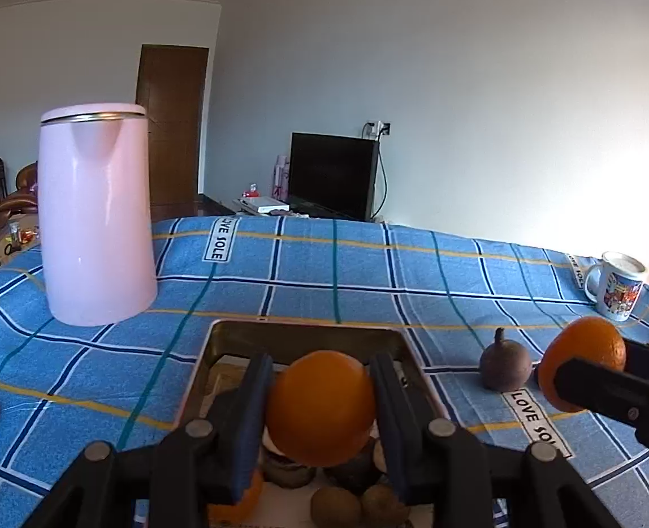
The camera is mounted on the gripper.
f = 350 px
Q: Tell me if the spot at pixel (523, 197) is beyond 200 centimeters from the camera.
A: No
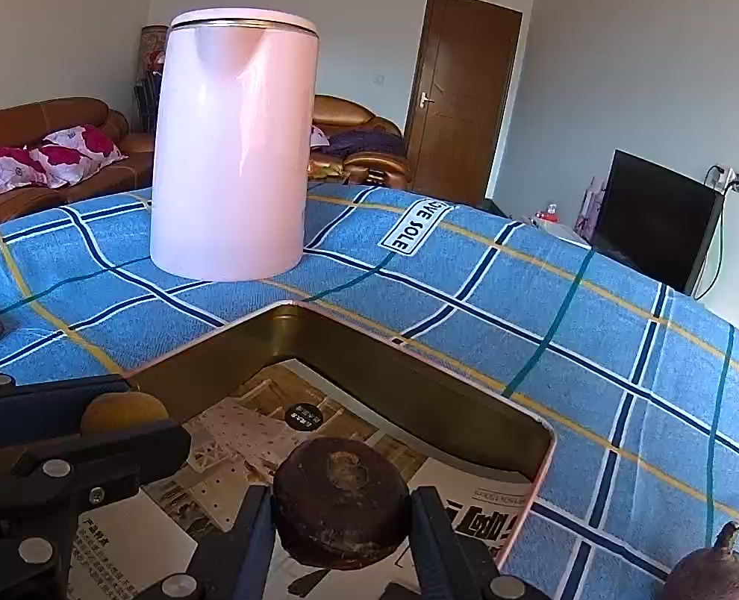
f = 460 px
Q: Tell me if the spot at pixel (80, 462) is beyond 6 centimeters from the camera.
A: Yes
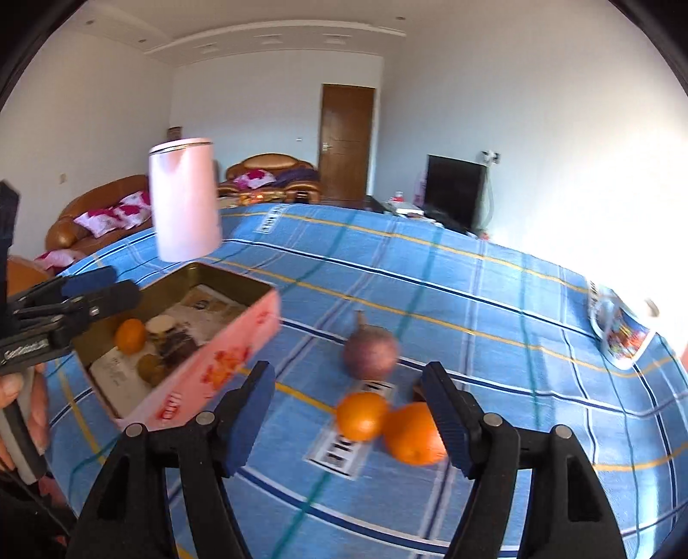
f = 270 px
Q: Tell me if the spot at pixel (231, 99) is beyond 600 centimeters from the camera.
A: No
